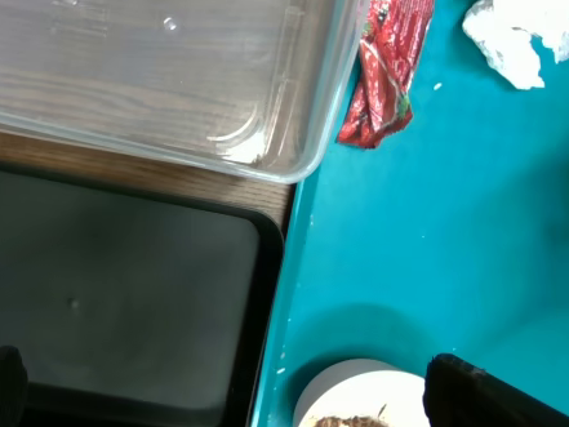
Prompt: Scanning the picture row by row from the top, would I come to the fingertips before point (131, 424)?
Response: Yes.

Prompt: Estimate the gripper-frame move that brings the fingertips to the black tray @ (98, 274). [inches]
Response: Left by 3.6 inches, down by 3.8 inches, forward by 7.3 inches.

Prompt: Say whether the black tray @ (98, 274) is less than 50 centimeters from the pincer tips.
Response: Yes.

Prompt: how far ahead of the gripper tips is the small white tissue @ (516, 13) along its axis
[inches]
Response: 9.1 inches.

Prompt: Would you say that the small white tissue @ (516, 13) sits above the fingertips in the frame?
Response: Yes.

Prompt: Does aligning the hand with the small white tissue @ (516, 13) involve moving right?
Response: Yes.

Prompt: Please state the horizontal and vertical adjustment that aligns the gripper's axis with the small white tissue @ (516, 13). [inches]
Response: Right by 7.4 inches, up by 3.0 inches.

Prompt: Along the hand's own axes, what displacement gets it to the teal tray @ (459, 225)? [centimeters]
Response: Right by 17.5 centimeters, down by 6.8 centimeters, forward by 20.9 centimeters.

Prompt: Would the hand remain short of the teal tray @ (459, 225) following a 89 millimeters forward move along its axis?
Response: Yes.

